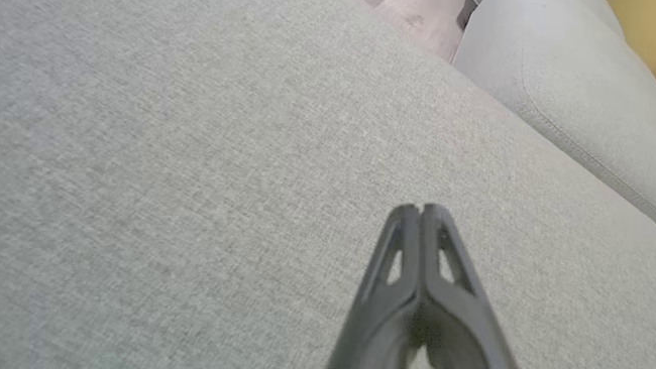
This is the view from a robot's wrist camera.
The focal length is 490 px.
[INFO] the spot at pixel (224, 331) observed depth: 163 millimeters
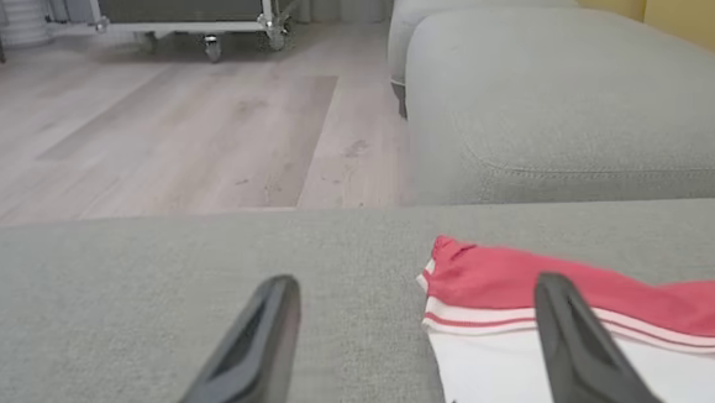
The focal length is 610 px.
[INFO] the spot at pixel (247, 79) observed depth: 2360 millimeters
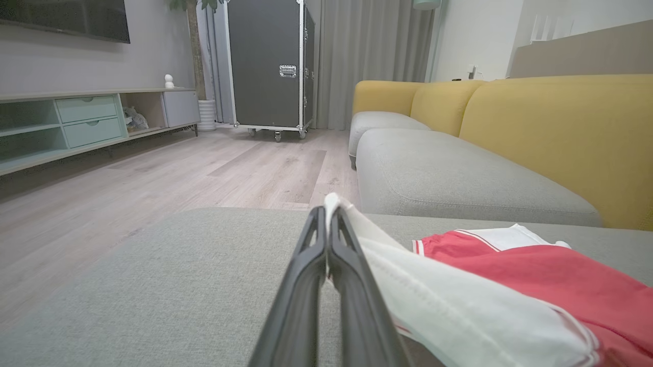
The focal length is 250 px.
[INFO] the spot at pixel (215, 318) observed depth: 219 millimeters
